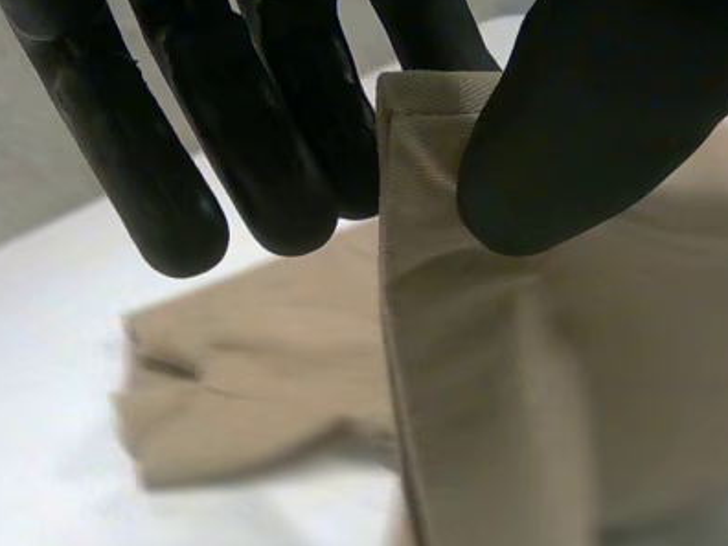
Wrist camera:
> Work out whether point x=24, y=431 or point x=111, y=245 is the more distant one.
point x=111, y=245
> what depth is point x=168, y=432 at
A rough figure will do.
472 millimeters
> Determine the distance from point x=280, y=309 to point x=201, y=532. A rough figure will do.
179 millimeters
> How much distance lies between point x=61, y=157 and point x=111, y=245, point to point? A rough figure will do.
144 millimeters
> Camera-to-point x=216, y=486 range? A rough figure will do.
435 millimeters
> How much extra distance from the camera does point x=61, y=157 have compared with point x=201, y=532? A rough figure will do.
369 millimeters
